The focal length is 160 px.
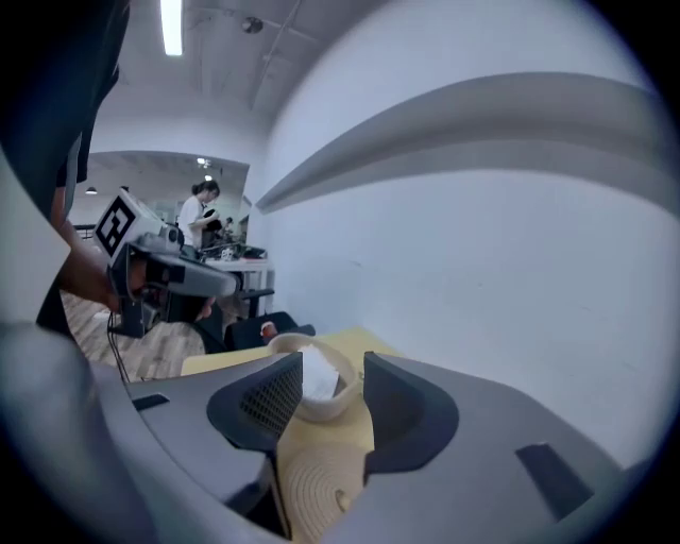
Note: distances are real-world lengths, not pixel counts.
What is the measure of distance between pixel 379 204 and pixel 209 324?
0.851 metres

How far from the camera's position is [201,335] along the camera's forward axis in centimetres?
48.7

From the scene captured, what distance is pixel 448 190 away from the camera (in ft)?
1.272

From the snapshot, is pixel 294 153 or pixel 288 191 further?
pixel 288 191

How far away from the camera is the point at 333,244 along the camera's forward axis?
818mm

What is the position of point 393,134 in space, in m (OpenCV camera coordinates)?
(0.193, -0.492, 0.461)

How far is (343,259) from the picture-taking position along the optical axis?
748mm

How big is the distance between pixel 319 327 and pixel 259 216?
2.068 metres

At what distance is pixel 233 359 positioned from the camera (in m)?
0.340

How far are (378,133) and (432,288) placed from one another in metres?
0.566

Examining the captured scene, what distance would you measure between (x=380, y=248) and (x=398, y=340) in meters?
0.335

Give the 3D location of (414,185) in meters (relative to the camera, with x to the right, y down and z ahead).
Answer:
(0.249, -0.287, 0.472)

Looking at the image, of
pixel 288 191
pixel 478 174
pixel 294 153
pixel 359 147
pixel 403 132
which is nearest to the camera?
pixel 478 174

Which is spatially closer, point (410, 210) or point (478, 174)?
point (478, 174)

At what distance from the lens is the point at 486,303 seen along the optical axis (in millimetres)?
318

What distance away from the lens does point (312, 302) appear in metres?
0.962

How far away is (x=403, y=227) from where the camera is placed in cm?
51.2

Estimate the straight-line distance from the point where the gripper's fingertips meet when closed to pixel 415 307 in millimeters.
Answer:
443

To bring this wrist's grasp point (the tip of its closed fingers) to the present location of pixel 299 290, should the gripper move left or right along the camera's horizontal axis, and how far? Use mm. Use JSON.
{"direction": "left", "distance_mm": 281}

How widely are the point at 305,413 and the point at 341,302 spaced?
1.776ft

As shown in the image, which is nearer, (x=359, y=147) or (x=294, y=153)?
(x=359, y=147)

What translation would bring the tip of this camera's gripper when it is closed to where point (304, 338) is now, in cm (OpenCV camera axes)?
(-8.2, 11.4, 27.5)

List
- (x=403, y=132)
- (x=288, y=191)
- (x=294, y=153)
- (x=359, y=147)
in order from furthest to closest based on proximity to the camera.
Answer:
(x=288, y=191), (x=294, y=153), (x=359, y=147), (x=403, y=132)

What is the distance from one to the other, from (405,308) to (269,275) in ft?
5.240

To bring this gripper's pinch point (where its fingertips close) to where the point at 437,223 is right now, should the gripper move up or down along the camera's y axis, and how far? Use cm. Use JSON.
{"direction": "up", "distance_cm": 19.4}

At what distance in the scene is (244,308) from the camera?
6.305 feet

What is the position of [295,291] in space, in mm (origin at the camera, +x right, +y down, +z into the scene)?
(-324, 148, 1162)
